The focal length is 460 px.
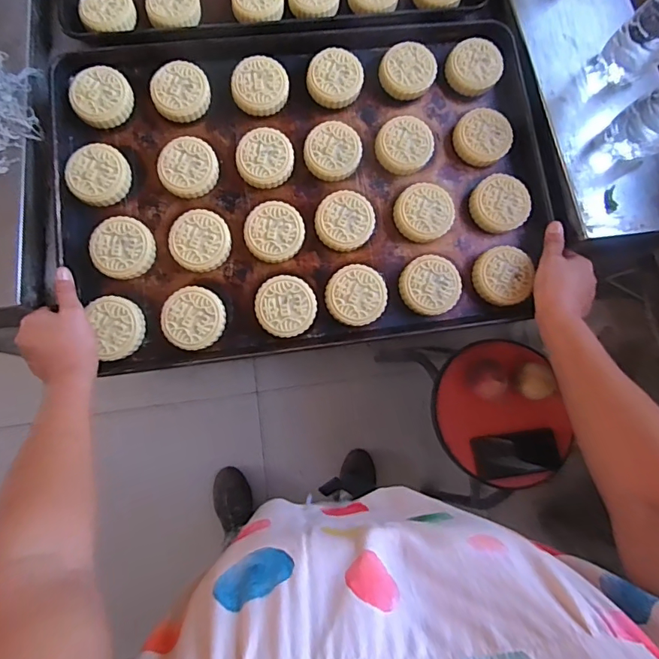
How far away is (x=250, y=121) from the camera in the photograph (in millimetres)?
565

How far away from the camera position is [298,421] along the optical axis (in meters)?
1.425

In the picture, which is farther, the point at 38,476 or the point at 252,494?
the point at 252,494

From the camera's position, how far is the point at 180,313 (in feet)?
1.710

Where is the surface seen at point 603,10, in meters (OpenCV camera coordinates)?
(0.386, -0.451, 0.607)

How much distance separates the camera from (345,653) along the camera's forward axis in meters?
0.243

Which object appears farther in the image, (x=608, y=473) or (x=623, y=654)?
(x=608, y=473)

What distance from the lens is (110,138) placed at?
54.1 cm

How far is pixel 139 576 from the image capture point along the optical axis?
4.019 feet

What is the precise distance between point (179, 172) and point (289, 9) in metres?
0.305

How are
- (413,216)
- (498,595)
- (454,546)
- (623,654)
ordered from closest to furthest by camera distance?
1. (623,654)
2. (498,595)
3. (454,546)
4. (413,216)

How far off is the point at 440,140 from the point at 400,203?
0.113m

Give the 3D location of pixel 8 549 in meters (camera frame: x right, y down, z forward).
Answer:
(-0.206, 0.137, 0.304)

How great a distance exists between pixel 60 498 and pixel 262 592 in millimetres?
182

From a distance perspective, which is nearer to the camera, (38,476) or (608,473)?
(38,476)

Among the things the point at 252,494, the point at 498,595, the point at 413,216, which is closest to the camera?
the point at 498,595

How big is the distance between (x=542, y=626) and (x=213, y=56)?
63.6cm

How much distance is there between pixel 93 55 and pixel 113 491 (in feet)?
3.529

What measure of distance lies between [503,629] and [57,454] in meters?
0.338

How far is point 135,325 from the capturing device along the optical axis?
1.706ft

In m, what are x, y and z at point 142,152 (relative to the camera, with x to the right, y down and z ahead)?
(-0.238, -0.226, 0.545)

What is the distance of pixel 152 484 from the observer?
129.7cm

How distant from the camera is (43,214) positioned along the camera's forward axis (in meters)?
0.543
